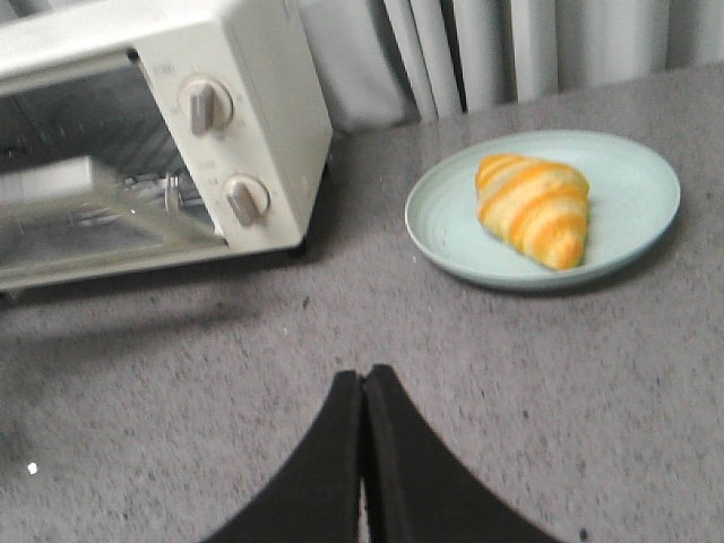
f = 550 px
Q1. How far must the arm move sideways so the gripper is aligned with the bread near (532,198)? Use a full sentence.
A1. Measured left/right from the fingertips, the bread near (532,198) sits 12.4 centimeters to the right.

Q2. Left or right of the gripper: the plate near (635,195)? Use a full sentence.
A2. Relative to the end effector, the plate near (635,195) falls on the right.

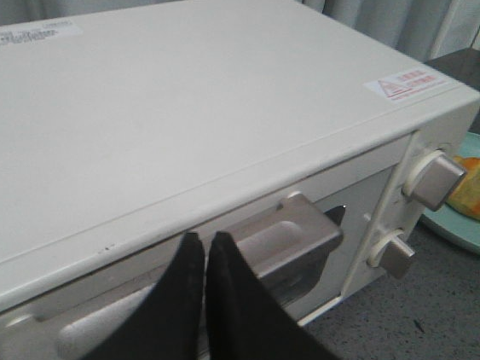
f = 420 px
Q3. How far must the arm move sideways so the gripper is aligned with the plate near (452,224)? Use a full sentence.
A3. Measured left/right from the fingertips, the plate near (452,224) sits 25.4 centimeters to the right.

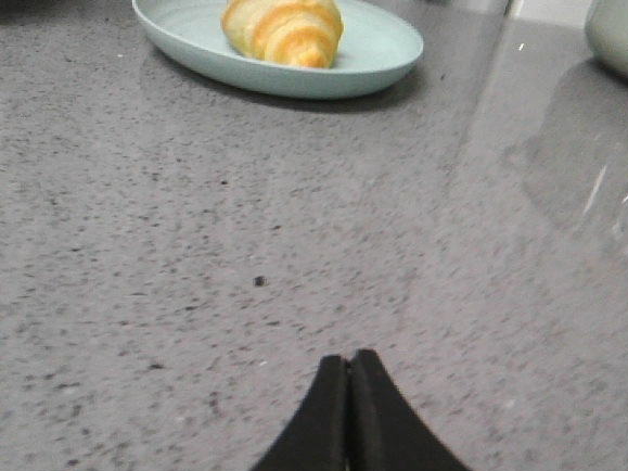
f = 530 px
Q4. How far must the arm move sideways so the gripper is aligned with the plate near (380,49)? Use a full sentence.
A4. Measured left/right from the fingertips, the plate near (380,49) sits 2.8 centimeters to the right.

